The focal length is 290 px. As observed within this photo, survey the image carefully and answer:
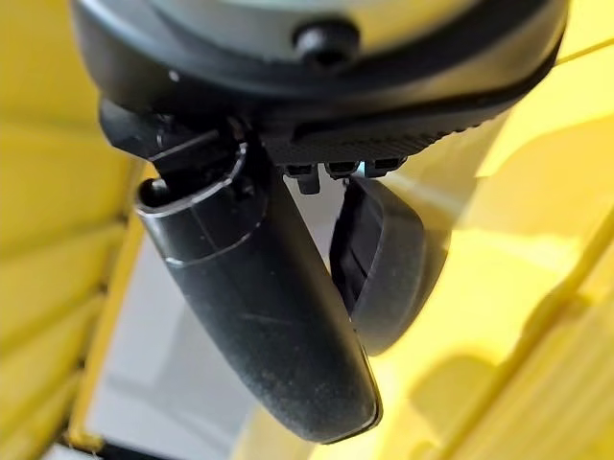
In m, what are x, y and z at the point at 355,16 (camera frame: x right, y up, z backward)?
(0.007, 0.033, -0.043)

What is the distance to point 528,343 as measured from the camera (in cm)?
13.9

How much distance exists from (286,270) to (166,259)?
0.087 feet

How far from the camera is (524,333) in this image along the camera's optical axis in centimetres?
14.2

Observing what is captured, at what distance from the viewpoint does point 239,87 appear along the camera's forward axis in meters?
0.05

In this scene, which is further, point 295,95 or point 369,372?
point 369,372

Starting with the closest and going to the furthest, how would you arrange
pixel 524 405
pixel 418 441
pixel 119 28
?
pixel 119 28 → pixel 524 405 → pixel 418 441

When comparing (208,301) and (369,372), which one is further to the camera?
(369,372)

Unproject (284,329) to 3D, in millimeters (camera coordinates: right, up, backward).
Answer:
(-5, -22, -70)

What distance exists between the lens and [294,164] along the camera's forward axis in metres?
0.08

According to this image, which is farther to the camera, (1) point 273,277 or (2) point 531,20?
(1) point 273,277

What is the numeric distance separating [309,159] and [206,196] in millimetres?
32

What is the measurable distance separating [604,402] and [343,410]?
0.354 ft

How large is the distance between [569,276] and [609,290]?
0.61 inches

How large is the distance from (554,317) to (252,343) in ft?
0.46

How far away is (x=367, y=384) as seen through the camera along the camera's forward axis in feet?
0.29

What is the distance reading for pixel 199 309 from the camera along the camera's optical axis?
0.07 meters

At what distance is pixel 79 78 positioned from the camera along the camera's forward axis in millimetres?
311

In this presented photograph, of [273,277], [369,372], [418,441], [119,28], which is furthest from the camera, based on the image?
[418,441]

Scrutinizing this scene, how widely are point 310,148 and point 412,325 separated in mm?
198

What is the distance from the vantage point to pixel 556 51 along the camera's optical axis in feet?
0.18

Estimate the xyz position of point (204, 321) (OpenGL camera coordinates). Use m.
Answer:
(-0.025, -0.020, -0.070)

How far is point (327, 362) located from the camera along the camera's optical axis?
77 millimetres
